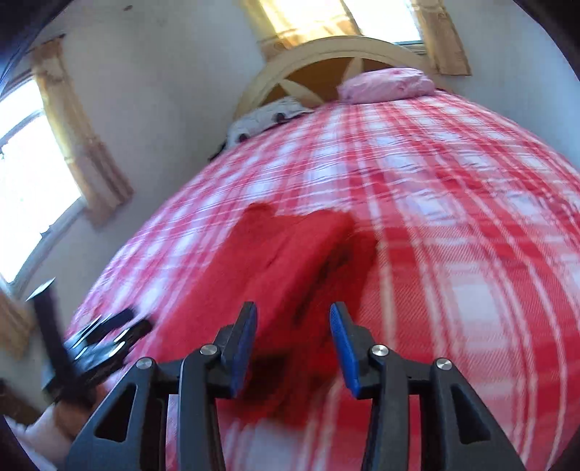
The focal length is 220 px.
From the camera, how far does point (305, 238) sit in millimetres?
216

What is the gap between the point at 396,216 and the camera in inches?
10.61

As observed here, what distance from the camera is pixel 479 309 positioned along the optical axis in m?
0.134

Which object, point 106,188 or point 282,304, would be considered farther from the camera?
point 106,188

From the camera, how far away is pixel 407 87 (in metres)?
0.854

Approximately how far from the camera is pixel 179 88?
60.99 inches

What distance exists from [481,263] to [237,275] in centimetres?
25.7

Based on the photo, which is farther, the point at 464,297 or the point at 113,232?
the point at 113,232

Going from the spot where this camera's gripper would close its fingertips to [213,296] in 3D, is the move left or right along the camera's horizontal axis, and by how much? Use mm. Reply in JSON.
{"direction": "left", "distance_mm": 83}

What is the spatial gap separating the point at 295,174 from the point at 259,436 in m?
0.506

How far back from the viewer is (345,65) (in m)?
1.160

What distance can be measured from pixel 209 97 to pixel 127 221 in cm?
130.2

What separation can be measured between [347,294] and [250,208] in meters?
0.202

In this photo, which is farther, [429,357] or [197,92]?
[197,92]

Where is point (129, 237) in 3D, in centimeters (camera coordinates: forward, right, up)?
(135.4, -122.9, 8.8)

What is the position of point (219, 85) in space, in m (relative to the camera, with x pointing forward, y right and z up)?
(1.490, -0.635, 1.437)

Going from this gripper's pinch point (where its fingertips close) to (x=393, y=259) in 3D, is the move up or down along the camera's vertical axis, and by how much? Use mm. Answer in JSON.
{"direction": "up", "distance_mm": 26}

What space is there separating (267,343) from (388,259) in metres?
0.149

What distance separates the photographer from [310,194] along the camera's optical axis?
41.0cm

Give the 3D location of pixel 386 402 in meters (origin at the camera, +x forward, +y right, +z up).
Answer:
(0.049, 0.027, -0.044)

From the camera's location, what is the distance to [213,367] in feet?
0.225

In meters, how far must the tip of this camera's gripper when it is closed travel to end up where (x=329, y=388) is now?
0.077

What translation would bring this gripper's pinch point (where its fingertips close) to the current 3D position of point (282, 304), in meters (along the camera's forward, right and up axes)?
(0.037, -0.008, -0.005)

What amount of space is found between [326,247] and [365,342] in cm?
12.7

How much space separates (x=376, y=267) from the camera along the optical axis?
21.9 cm

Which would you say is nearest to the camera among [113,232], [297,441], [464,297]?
[297,441]

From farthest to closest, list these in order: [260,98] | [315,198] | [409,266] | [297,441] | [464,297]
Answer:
[260,98] > [315,198] > [409,266] > [464,297] > [297,441]
